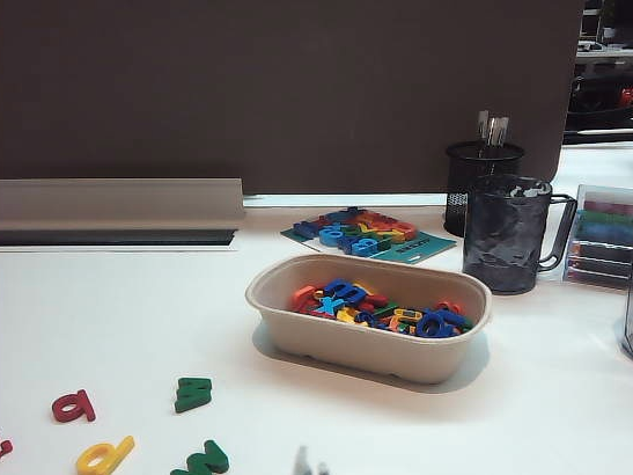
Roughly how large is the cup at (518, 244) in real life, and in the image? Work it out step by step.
Physical span: about 11.3 cm
Endpoints: (514, 294), (524, 177)
Span in the image = sqrt((524 - 514)^2 + (294 - 177)^2) = 117 px
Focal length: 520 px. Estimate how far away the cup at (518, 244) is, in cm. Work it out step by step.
Distance from the camera = focal length * physical span / span in the image = 520 * 11.3 / 117 = 50.2 cm
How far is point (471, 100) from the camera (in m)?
0.664
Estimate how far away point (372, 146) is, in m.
0.691
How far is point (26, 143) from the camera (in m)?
0.687
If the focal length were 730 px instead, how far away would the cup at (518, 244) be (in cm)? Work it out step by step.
Distance from the camera = focal length * physical span / span in the image = 730 * 11.3 / 117 = 70.5 cm
